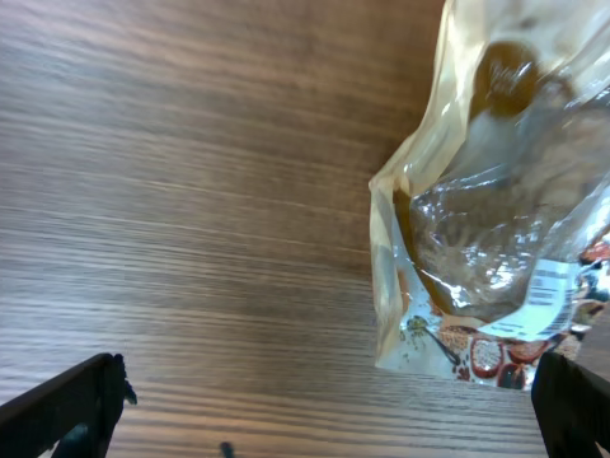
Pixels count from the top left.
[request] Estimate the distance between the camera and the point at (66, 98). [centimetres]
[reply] Close to 13.8 centimetres.
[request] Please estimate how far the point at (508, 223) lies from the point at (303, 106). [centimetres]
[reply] That's roughly 8.7 centimetres.
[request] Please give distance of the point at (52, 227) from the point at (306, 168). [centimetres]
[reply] About 9.3 centimetres.
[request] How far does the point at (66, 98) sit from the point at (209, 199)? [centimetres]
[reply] Close to 5.5 centimetres.
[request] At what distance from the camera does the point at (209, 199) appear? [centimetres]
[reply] The point at (209, 199) sits about 15.4 centimetres away.
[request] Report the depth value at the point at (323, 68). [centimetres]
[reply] Estimated at 14.3 centimetres.
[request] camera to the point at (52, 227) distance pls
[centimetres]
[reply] I'd say 15.1 centimetres.
